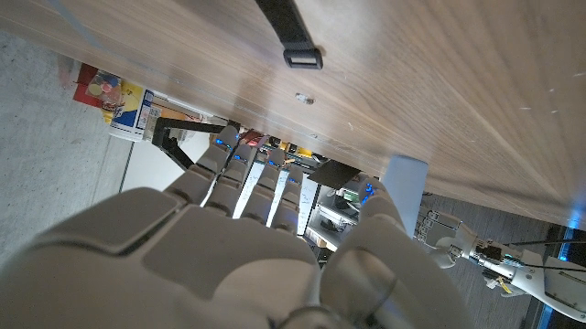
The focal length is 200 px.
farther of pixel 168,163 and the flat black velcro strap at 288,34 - pixel 168,163
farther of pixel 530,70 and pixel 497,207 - pixel 497,207
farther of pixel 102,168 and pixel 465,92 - pixel 102,168
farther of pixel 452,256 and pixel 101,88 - pixel 101,88
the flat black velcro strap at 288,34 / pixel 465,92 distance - 5 inches
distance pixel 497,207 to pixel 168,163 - 99 inches
